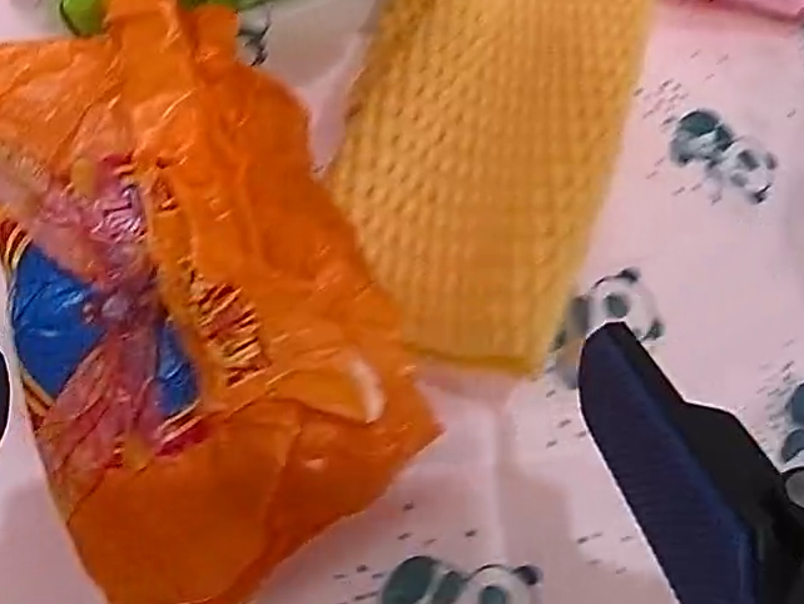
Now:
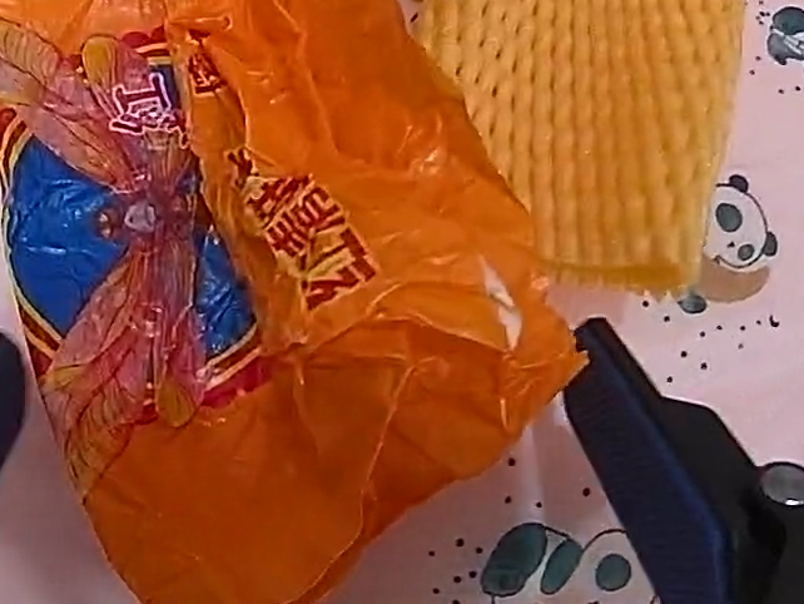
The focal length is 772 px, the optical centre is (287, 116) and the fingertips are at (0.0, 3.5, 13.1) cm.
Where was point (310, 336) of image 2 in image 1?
[227, 405]
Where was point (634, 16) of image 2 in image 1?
[522, 143]
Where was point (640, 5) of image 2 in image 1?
[529, 132]
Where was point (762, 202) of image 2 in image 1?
[651, 291]
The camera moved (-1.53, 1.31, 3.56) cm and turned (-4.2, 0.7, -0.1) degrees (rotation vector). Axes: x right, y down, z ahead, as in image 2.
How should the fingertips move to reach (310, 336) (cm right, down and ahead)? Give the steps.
Match in image 1: (227, 405)
Lens distortion: small
Corrected for the turn = (227, 405) rotated by (4.2, -0.7, 0.1) degrees = (219, 342)
Disparity in x = 219 - 310 = -91 px
Pixels from centre = 219 - 287 = -68 px
Depth = (focal length * move right - pixels from centre * move ahead) / disparity = (772 * (-1.53) - (-68) * 3.56) / (-91) = (-1181.16 - (-242.08)) / (-91) = -939.08 / (-91) = 10.3 cm
Right of the camera = (x - centre x) * depth / focal length = (310 - 287) * 10.3 / 772 = 0.3 cm
Down from the camera = (y - centre y) * depth / focal length = (336 - 116) * 10.3 / 772 = 2.9 cm
Offset = (right, down, depth) - fingertips = (0.3, 2.9, 10.3) - (0.0, 3.5, 13.1) = (0.3, -0.6, -2.8) cm
Would the fingertips close on that exact spot? maybe
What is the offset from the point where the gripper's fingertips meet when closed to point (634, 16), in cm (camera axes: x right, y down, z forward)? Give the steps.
Match in image 1: (522, 143)
Lens distortion: too large to triangulate
Depth: about 13.8 cm
Right of the camera: about 6.7 cm
Down from the camera: about -1.9 cm
Offset = (right, down, depth) - fingertips = (6.7, -1.9, 13.8) - (0.0, 3.5, 13.1) = (6.7, -5.4, 0.7) cm
Would the fingertips close on that exact spot? no
